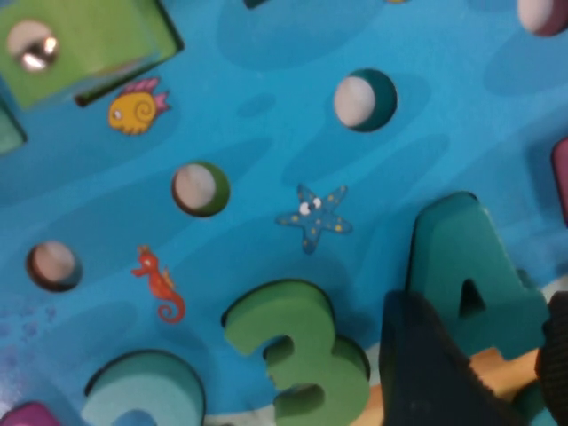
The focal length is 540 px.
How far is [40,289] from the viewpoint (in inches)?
4.95

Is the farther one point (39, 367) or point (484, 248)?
point (39, 367)

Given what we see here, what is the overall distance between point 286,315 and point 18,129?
6.8cm

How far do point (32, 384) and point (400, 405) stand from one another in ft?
0.337

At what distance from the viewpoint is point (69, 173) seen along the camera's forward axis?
0.385ft

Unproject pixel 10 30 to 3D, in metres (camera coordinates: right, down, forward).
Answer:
(-0.038, -0.026, 0.076)

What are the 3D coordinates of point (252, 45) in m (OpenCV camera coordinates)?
(-0.006, -0.034, 0.107)

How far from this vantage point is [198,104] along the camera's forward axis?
0.110 m

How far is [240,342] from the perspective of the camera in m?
0.122

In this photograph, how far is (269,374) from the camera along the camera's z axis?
12.5 cm

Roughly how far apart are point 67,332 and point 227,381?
40 millimetres

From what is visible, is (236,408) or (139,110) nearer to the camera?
(139,110)

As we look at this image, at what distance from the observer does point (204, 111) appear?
11.0 cm

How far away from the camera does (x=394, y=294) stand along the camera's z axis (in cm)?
11.5

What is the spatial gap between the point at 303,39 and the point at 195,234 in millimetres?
48

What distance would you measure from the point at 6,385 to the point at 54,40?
3.75 inches

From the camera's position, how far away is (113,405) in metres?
0.127

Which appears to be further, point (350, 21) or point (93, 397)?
point (93, 397)

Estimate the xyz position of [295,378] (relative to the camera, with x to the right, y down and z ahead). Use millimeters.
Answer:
(2, 37, 124)

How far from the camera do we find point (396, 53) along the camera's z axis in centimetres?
10.7

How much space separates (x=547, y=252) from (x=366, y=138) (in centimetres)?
4.8
